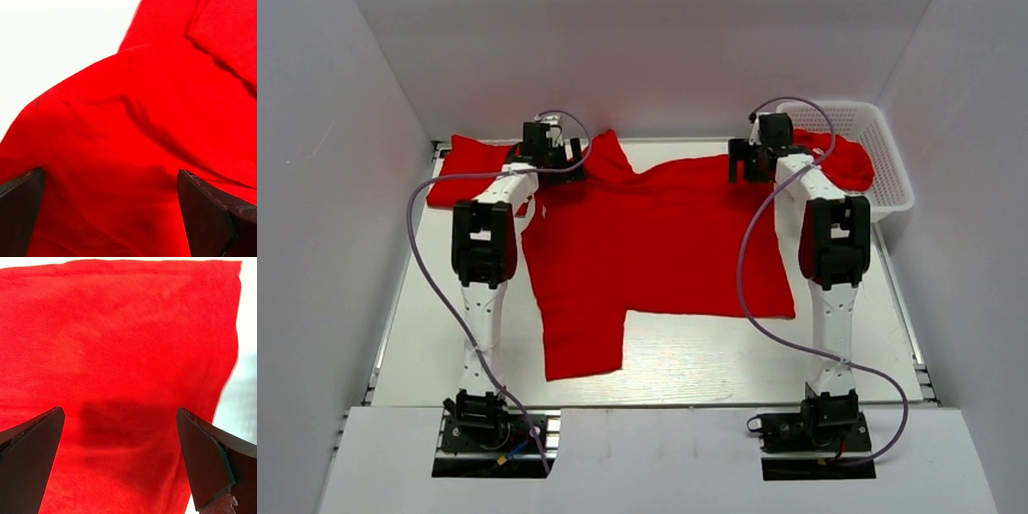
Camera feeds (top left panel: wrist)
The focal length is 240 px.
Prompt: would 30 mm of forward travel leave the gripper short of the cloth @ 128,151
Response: No

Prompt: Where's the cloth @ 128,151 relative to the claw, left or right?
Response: It's right for the cloth @ 128,151.

